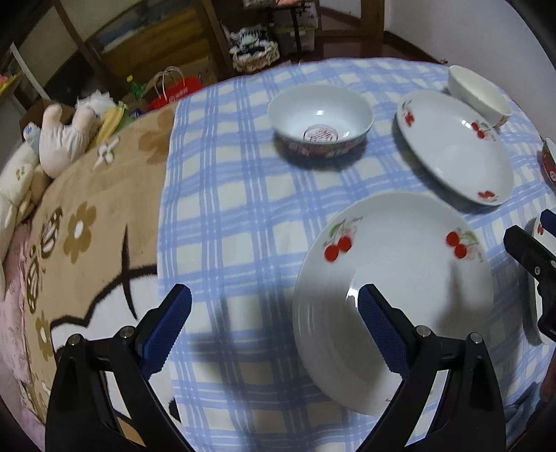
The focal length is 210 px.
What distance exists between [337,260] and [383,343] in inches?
3.92

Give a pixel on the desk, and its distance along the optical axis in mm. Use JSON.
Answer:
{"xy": [222, 222], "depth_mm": 205}

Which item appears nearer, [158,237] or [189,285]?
[189,285]

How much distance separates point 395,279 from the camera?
160 millimetres

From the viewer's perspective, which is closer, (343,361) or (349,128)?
(343,361)

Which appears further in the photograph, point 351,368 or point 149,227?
point 149,227

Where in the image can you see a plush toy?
(65, 139)

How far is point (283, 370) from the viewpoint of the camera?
146 millimetres

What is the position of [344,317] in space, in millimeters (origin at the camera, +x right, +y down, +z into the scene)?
(56, 74, 157)

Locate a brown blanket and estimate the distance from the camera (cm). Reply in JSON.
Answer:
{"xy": [97, 216], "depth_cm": 26.1}

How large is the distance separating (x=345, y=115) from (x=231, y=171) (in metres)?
0.154

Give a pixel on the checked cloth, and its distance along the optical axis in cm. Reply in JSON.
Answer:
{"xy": [242, 194], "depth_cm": 21.3}

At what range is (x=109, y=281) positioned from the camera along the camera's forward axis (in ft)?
0.694

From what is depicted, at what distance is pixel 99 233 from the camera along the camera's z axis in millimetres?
247

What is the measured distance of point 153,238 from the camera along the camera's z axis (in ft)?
0.714

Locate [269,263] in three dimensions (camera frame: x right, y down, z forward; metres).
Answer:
(-0.005, 0.032, 0.183)

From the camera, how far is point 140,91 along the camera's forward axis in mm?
721

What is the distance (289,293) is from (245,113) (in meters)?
0.249

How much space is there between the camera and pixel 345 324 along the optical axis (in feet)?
0.508

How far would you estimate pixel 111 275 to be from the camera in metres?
0.214

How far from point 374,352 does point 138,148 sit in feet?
1.400
